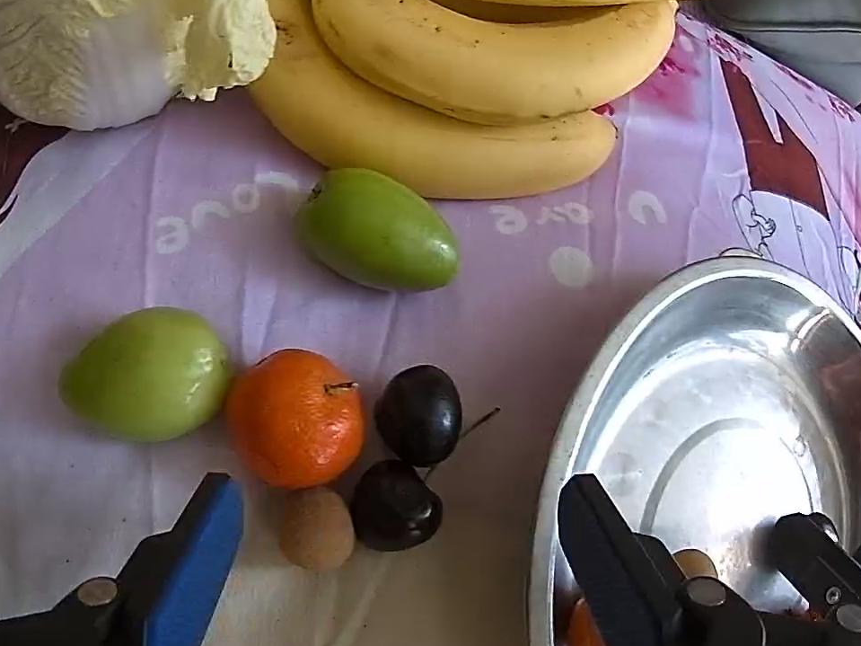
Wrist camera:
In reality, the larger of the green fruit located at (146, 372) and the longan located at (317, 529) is the green fruit.
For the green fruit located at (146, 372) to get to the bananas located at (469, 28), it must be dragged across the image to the right.
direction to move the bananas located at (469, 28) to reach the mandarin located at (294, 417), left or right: left
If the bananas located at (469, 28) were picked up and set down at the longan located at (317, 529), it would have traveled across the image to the left.
